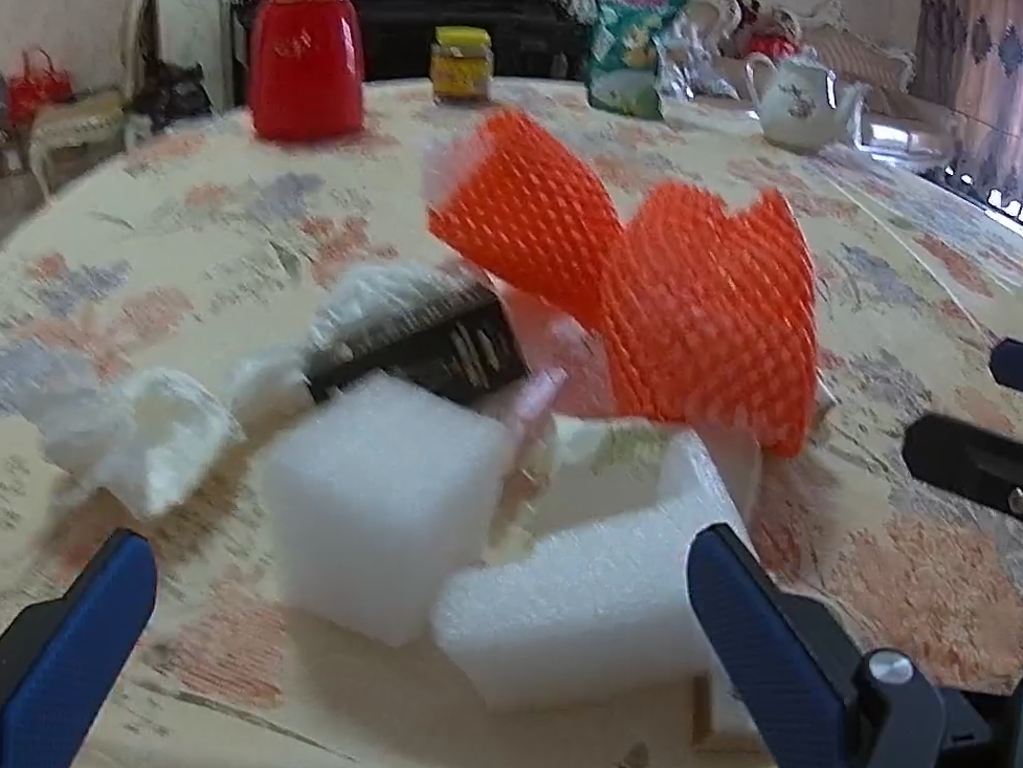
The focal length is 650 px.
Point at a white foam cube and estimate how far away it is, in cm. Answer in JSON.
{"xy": [381, 489], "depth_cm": 17.0}
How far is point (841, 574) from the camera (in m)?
0.22
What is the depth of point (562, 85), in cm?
109.3
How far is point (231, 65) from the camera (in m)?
2.31
